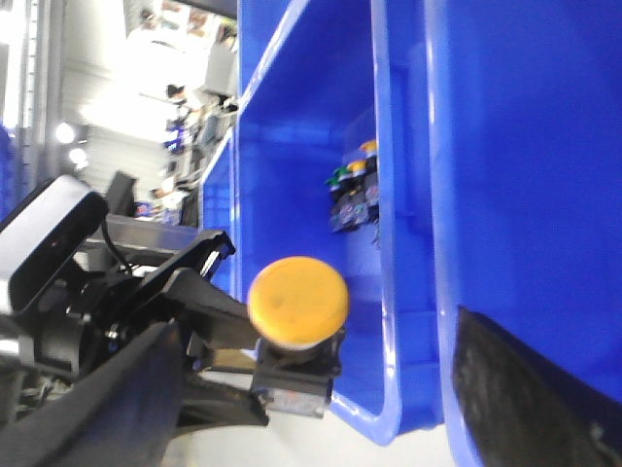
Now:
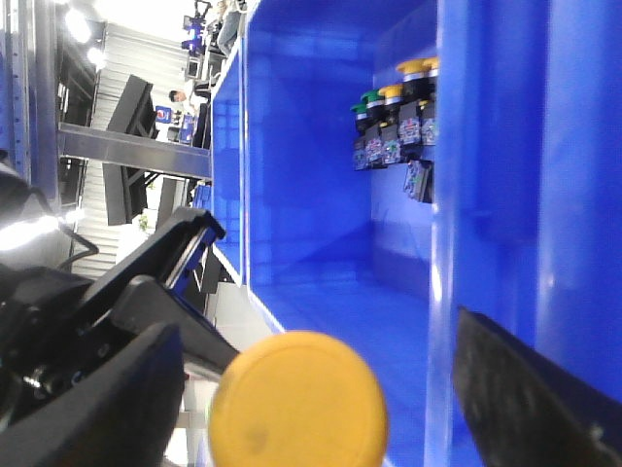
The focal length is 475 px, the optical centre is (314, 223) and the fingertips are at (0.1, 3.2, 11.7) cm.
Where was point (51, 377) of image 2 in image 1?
[125, 328]
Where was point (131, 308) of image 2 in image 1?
[177, 286]
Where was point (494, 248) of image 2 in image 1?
[420, 239]
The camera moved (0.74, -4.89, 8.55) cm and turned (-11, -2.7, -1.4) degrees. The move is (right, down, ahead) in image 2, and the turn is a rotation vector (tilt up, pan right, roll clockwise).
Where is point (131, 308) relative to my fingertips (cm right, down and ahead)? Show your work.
In image 1: (177, 286)
Lens distortion: small
Corrected for the turn = (177, 286) rotated by (11, 2.7, 1.4) degrees = (201, 191)
Shift in y = 191 - 308 = -117 px
Pixels from centre = 191 - 223 = -32 px
Depth = (focal length · move down - pixels from centre · move ahead) / shift = (475 · (-4.89) - (-32) · 8.55) / (-117) = (-2322.75 - (-273.6)) / (-117) = -2049.15 / (-117) = 17.5 cm
Right of the camera = (x - centre x) · depth / focal length = (131 - 314) · 17.5 / 475 = -6.7 cm
Down from the camera = (y - centre y) · depth / focal length = (308 - 223) · 17.5 / 475 = 3.1 cm
Offset = (right, down, depth) - fingertips = (-6.7, 3.1, 17.5) - (0.1, 3.2, 11.7) = (-6.8, -0.1, 5.8) cm
Between the fingers? no
